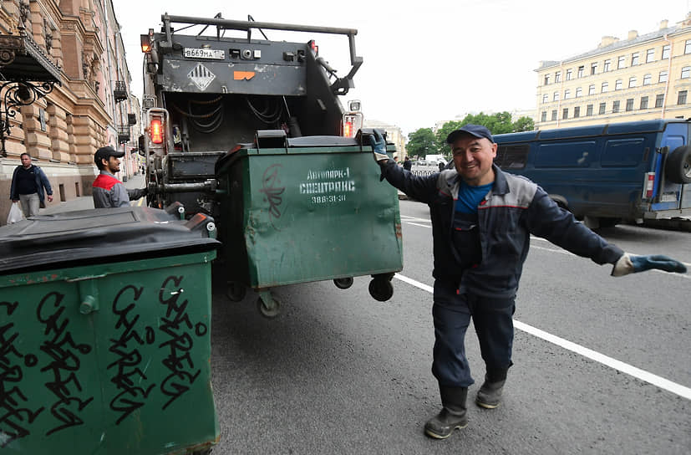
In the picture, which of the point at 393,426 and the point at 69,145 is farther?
the point at 69,145

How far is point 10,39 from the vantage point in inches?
294

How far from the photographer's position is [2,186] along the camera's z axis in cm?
1028

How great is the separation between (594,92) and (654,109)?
27.3ft

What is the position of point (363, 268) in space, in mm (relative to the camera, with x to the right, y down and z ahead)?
(135, 304, 3166)

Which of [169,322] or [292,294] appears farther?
[292,294]

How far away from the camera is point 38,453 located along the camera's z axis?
175cm

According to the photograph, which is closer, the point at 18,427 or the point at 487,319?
the point at 18,427

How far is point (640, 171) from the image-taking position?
8.23m

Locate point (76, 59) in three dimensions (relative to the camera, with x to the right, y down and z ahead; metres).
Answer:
(-12.30, -7.66, 19.67)

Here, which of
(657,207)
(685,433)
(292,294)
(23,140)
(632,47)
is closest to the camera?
(685,433)

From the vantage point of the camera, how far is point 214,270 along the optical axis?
509cm

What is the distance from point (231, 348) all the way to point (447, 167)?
795 cm

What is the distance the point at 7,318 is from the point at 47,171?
1609cm

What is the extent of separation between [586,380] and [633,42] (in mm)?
62184

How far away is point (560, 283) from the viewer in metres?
5.44

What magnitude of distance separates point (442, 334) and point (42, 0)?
18728 mm

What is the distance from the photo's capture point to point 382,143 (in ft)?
9.78

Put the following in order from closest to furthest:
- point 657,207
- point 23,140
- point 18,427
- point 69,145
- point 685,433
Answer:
point 18,427, point 685,433, point 657,207, point 23,140, point 69,145

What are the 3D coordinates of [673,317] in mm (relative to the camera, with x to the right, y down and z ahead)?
(3205, 877, 4199)

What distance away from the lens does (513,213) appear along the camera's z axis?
2.38 m

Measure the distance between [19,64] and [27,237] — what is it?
891 centimetres

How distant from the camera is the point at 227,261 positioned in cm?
355
